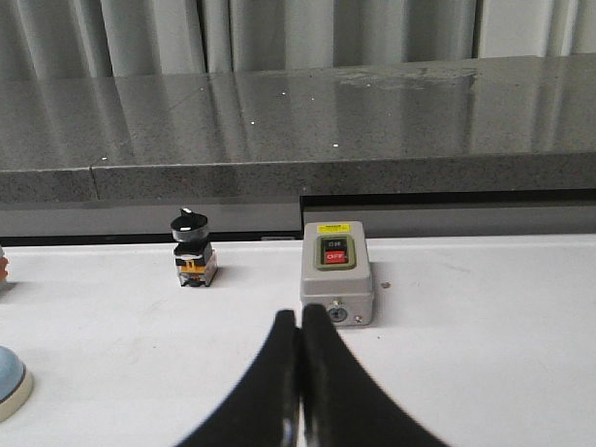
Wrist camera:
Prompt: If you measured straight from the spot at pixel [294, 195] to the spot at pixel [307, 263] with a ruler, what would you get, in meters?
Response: Roughly 0.123 meters.

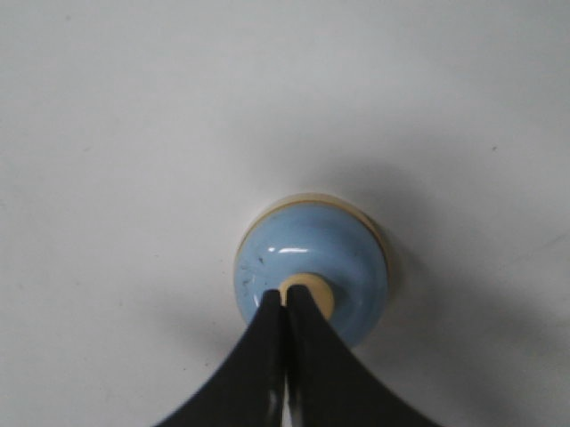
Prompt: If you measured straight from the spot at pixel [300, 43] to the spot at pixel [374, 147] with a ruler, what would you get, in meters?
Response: Roughly 0.052 meters.

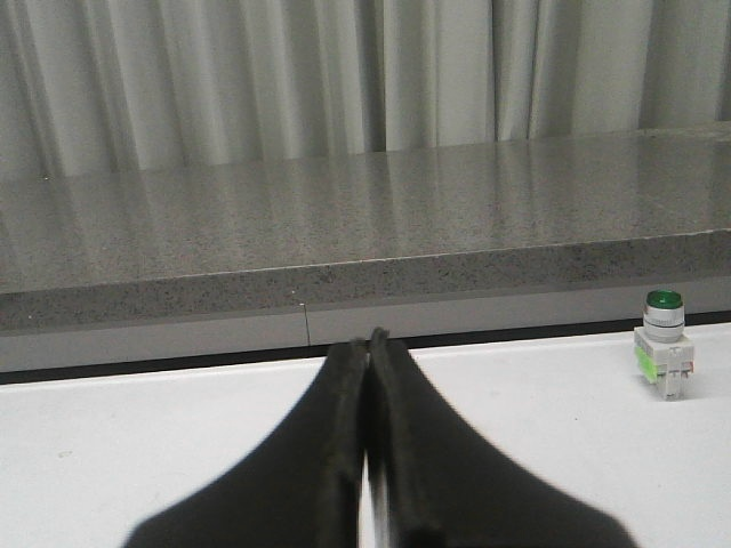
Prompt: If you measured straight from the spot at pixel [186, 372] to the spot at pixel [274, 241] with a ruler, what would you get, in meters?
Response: Roughly 0.159 meters.

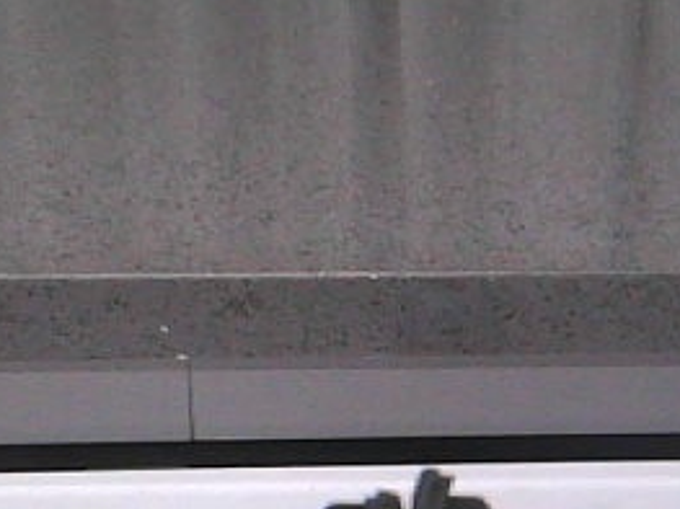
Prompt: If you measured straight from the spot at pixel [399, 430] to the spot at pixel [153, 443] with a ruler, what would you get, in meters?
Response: Roughly 0.111 meters.

